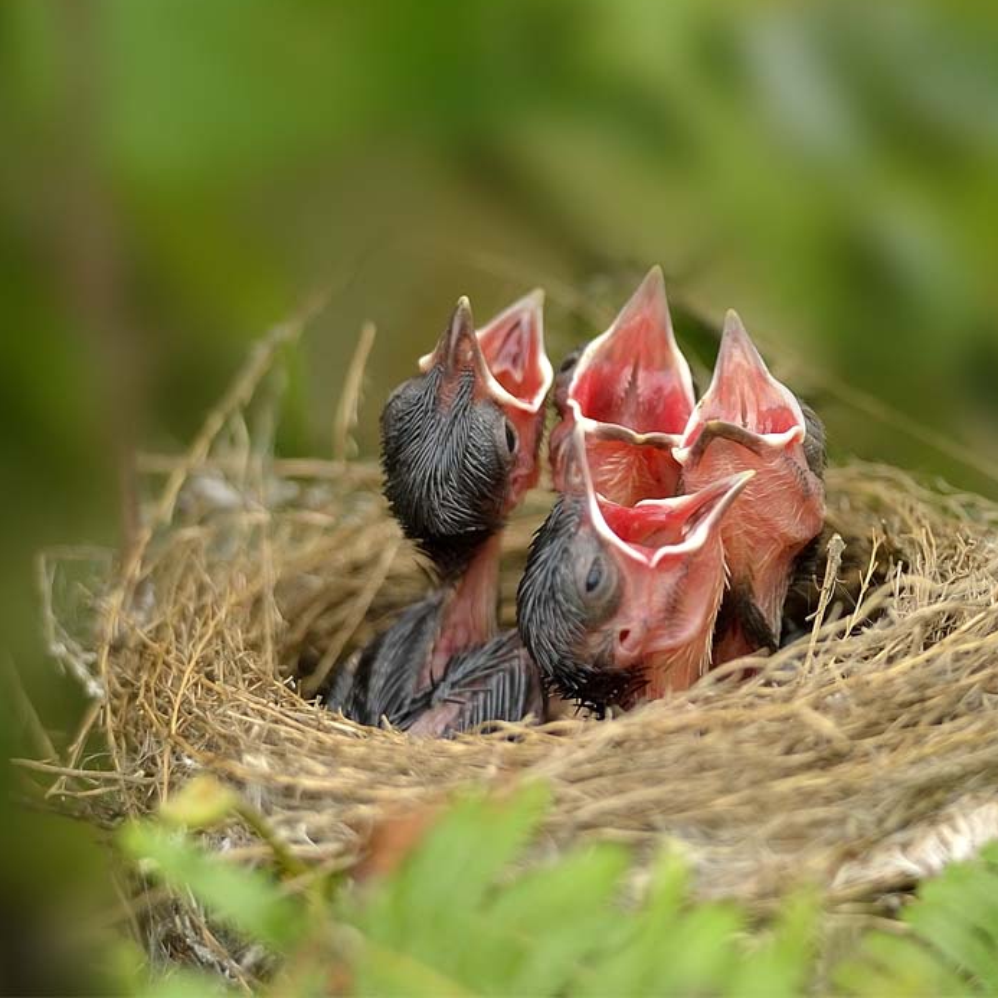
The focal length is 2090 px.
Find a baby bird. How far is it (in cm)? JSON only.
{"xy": [452, 497], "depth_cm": 19.9}
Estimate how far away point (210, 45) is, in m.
0.228
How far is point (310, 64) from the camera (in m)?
0.233
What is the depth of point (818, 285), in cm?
22.9
